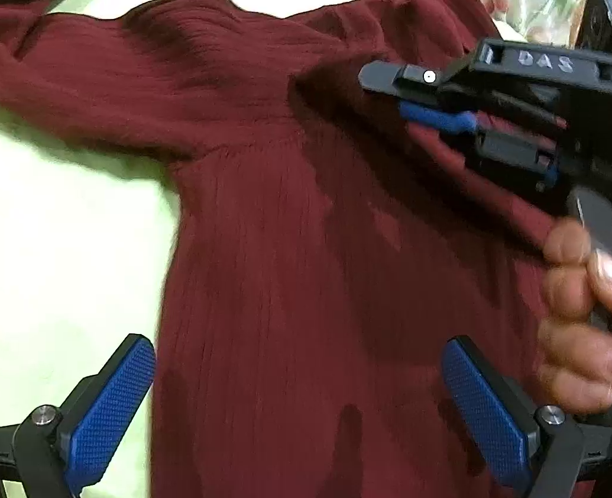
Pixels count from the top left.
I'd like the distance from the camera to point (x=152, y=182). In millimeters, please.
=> 170
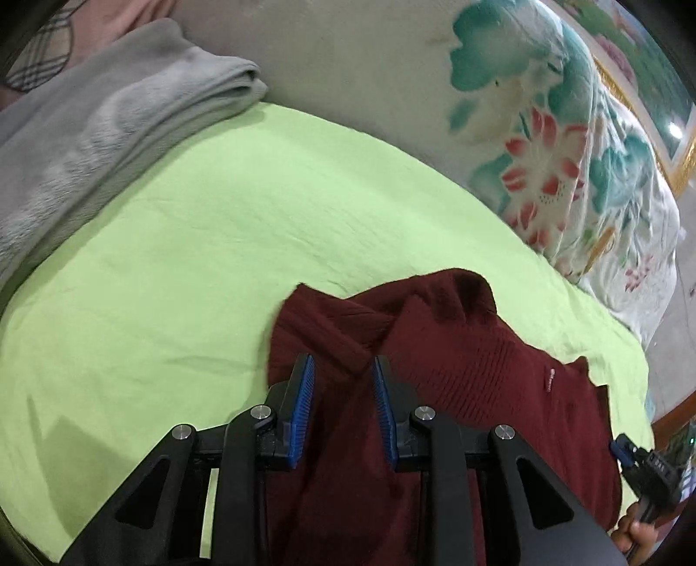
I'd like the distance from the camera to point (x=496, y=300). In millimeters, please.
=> 256
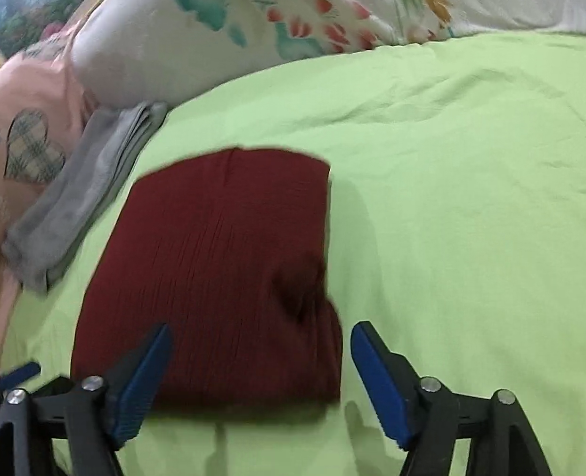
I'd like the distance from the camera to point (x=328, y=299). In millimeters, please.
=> 207
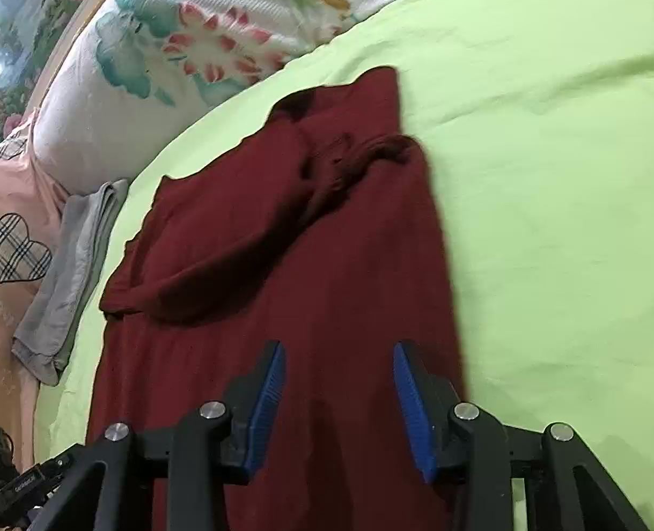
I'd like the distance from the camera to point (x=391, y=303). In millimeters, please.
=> 148
